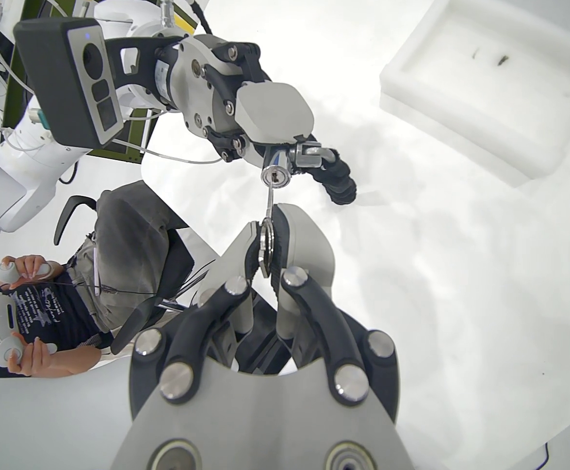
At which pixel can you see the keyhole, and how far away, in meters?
(275,175), 0.146 meters

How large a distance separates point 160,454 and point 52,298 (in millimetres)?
940

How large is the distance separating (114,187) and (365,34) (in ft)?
5.959

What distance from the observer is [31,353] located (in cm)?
56.5

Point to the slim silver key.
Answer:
(269,202)

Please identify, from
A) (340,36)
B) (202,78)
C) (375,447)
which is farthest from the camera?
(340,36)

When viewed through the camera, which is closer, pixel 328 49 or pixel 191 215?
pixel 328 49

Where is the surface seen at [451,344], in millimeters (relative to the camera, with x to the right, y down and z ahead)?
(260, 172, 366)

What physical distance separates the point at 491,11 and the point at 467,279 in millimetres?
370

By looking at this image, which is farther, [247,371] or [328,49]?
[247,371]

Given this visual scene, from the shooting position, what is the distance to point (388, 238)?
1.286ft

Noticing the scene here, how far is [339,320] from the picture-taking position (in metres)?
0.075

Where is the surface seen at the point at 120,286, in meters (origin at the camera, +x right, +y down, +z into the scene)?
(-0.521, 0.166, 0.704)

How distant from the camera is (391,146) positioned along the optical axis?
378mm

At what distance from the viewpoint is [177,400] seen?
0.054 meters

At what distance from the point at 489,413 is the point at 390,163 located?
1.390ft

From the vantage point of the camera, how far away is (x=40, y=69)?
0.103 m

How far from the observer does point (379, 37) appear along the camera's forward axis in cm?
36.5

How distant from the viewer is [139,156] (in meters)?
0.866
